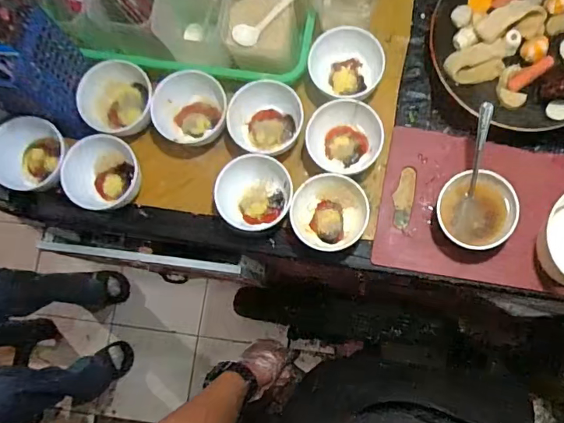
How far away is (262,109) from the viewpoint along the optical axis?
64.0 cm

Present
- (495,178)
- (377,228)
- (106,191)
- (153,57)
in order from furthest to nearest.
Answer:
(153,57) → (106,191) → (377,228) → (495,178)

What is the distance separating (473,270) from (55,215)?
22.60 inches

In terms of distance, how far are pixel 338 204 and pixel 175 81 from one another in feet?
0.870

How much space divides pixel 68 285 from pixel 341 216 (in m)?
1.156

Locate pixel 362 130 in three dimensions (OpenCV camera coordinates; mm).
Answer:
(107, -101, 601)

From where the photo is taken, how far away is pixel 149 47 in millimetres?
742

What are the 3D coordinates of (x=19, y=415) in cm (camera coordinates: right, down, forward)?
(-74.4, 59.5, 137.1)

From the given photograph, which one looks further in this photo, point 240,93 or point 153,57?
point 153,57

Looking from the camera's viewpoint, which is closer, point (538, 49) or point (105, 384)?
point (538, 49)

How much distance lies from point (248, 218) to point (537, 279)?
1.219ft

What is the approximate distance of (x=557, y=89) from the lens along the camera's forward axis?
1.778 ft

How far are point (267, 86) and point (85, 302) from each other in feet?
3.823

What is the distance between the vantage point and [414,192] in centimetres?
58.3

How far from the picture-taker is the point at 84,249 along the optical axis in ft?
2.257

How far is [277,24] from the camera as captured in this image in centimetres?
60.8

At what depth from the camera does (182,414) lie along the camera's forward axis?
54.1 cm

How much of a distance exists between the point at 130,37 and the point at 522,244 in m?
0.597

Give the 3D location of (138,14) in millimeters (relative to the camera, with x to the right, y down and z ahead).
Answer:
(-171, -238, 651)

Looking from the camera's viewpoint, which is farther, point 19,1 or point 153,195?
point 153,195

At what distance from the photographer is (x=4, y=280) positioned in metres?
1.326

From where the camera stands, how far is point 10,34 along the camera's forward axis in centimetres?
57.6

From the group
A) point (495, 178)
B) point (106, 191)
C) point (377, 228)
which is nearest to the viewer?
point (495, 178)
